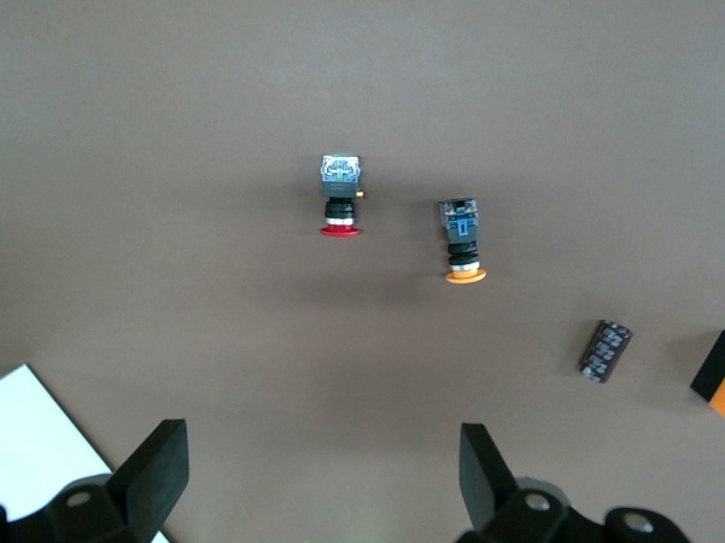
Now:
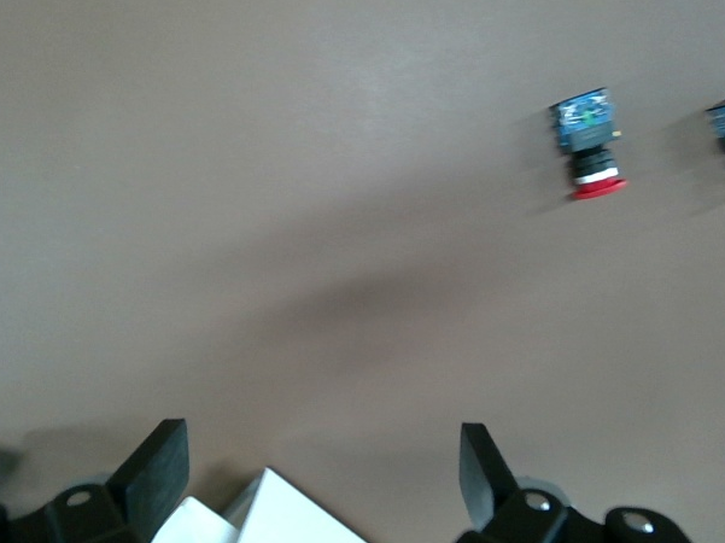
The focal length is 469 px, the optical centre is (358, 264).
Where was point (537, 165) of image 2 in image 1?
[305, 196]
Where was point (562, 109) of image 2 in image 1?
[324, 160]
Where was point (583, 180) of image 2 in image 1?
[329, 220]
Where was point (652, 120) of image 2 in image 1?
[399, 194]
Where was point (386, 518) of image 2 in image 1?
[117, 434]
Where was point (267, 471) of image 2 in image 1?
[23, 365]
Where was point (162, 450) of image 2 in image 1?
on the gripper
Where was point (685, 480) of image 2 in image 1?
[356, 473]
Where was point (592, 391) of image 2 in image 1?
[304, 385]
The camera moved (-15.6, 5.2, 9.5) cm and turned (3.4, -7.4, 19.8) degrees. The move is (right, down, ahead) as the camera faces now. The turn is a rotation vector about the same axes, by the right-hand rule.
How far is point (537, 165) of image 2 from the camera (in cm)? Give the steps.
In image 1: (305, 196)
Lens distortion: small
Without the rotation = (305, 196) rotated by (-3.4, 7.4, -19.8) degrees = (350, 235)
Shift in x = 350 - 537 = -187 px
Pixels from centre = 350 - 358 = -8 px
Depth = (focal length * move right - pixels from centre * move ahead) / shift = (469 * (-15.6) - (-8) * 9.5) / (-187) = (-7316.4 - (-76)) / (-187) = -7240.4 / (-187) = 38.7 cm
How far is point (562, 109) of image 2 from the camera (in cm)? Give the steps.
In image 1: (324, 160)
Lens distortion: small
Without the rotation = (324, 160) rotated by (-3.4, 7.4, -19.8) degrees = (356, 196)
Shift in x = 356 - 562 = -206 px
Pixels from centre = 356 - 358 = -2 px
Depth = (focal length * move right - pixels from centre * move ahead) / shift = (469 * (-15.6) - (-2) * 9.5) / (-206) = (-7316.4 - (-19)) / (-206) = -7297.4 / (-206) = 35.4 cm
